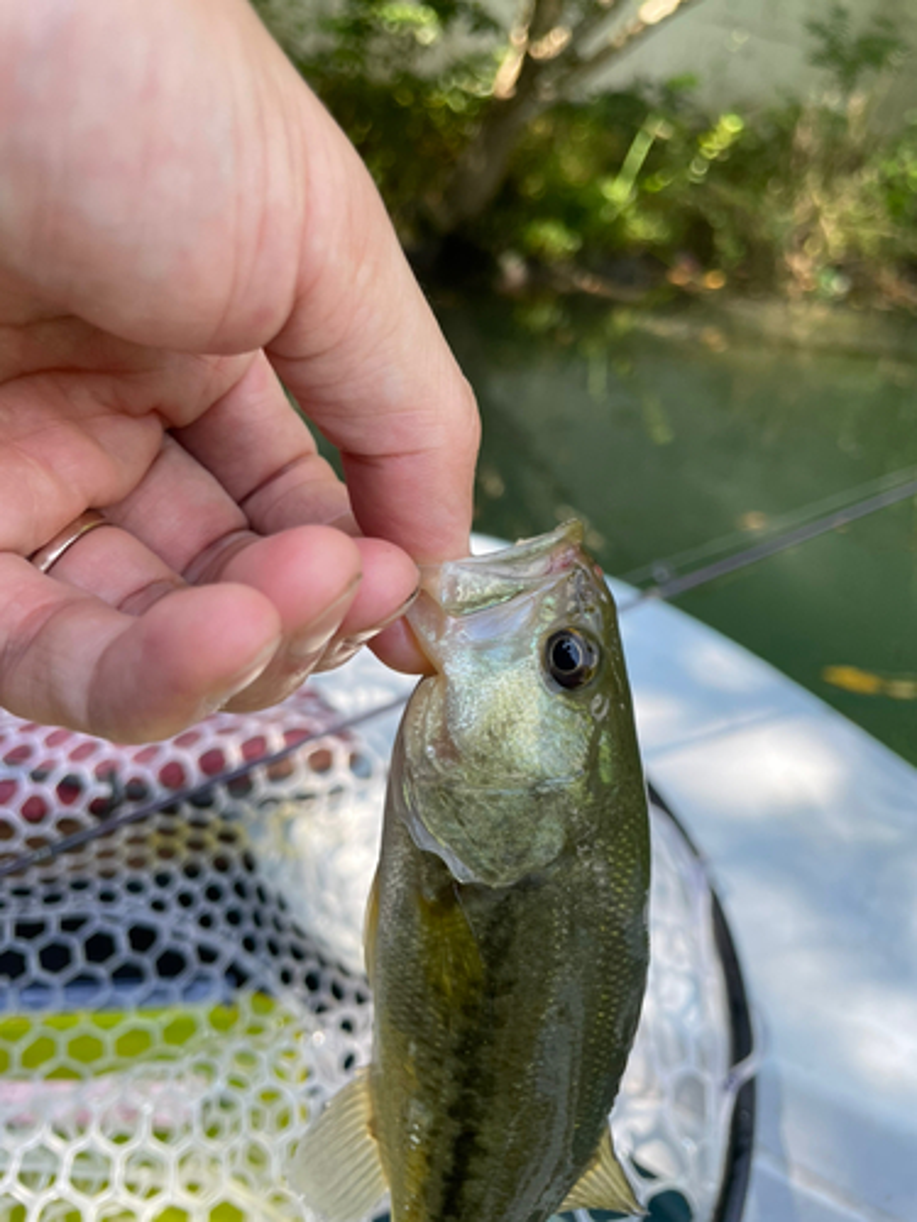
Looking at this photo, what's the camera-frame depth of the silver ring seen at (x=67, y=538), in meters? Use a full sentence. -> Relative to the camera, the silver ring seen at (x=67, y=538) sits at a depth of 0.249 meters.
